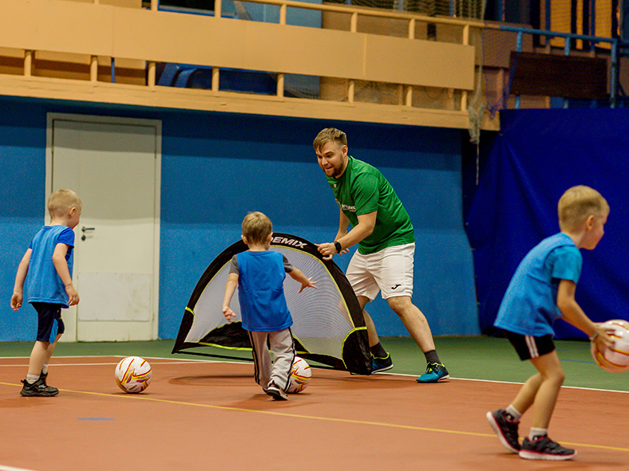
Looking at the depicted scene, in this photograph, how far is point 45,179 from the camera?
43.8 feet

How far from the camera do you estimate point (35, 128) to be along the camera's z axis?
13.3 m

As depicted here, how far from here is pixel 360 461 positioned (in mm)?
4619

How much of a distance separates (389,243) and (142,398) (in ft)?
8.93

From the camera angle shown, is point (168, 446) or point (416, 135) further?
point (416, 135)

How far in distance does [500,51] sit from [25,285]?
7758 millimetres

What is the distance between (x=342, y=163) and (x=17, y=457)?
4.49m

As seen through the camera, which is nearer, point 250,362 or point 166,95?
point 250,362

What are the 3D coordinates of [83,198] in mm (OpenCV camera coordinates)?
(-3160, -513, 13474)

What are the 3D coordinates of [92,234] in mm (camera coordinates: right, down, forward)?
(-3052, -11, 13571)

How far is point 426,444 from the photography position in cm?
517

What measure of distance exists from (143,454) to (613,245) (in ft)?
35.3

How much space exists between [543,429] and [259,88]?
952 cm

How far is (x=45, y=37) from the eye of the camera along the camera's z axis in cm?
1229

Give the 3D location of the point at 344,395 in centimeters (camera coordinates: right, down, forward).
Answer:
(23, 122, 745)

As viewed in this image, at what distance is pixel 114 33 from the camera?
12.6 meters

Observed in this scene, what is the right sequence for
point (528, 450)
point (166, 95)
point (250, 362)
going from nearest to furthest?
point (528, 450)
point (250, 362)
point (166, 95)

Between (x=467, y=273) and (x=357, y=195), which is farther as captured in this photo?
(x=467, y=273)

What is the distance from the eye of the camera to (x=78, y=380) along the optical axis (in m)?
8.42

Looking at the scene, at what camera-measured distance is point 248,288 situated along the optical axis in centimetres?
713

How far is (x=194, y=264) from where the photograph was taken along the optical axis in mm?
14110

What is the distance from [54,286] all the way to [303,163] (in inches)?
314

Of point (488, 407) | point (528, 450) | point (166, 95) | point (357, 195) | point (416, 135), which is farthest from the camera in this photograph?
point (416, 135)
